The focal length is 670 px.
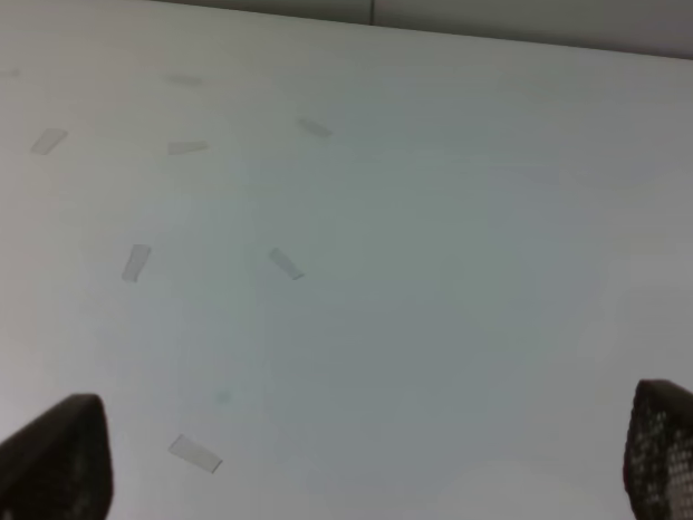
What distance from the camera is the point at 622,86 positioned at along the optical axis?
1.965ft

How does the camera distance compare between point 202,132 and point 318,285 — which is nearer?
point 318,285

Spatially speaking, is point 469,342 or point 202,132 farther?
point 202,132

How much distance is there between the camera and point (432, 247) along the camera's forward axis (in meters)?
0.48

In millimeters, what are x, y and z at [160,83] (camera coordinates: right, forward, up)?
(-162, 589, 154)

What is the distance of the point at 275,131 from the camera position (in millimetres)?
553

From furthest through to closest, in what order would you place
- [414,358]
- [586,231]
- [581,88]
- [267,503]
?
[581,88], [586,231], [414,358], [267,503]

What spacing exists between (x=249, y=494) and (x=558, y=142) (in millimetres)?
368

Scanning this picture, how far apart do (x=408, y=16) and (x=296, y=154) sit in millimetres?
216

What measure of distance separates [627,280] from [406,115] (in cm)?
22.4

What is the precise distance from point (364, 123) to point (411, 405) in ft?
0.85

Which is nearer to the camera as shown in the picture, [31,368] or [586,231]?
[31,368]

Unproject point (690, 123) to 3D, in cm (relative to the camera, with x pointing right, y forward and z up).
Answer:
(28.5, 56.7, 11.3)

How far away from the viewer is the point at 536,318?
440 mm

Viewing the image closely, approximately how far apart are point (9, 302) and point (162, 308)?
9.7 centimetres

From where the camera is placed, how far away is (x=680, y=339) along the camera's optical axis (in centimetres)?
43.0

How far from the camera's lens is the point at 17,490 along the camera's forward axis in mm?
88

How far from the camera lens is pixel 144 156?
1.729ft

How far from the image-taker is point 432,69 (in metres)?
0.61

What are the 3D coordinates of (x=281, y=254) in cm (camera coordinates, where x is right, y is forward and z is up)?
(-4.5, 46.9, 0.4)

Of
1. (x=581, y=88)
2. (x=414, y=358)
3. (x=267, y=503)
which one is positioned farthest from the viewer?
(x=581, y=88)

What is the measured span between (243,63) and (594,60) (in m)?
0.32

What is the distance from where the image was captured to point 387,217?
496mm
